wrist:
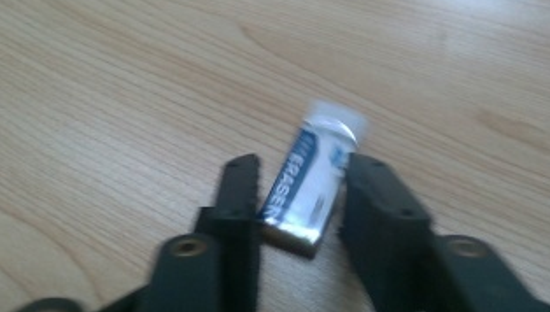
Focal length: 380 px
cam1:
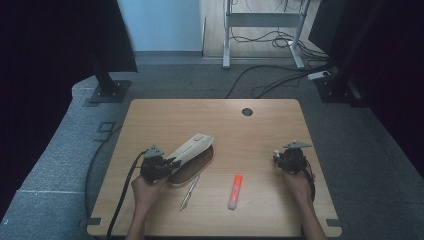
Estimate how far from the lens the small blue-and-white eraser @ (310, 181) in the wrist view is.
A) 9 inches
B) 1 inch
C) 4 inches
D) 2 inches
C
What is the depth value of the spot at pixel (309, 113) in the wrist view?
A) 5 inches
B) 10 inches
A
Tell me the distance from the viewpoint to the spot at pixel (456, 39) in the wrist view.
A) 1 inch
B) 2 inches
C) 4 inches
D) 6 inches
D
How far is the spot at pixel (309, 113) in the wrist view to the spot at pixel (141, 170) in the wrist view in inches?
2 inches
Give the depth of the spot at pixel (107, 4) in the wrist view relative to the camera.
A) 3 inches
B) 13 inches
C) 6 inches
C
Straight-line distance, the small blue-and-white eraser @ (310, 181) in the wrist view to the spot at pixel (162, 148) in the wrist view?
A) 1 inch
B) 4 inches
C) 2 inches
C
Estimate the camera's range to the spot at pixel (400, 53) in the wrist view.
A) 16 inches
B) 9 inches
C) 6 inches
C
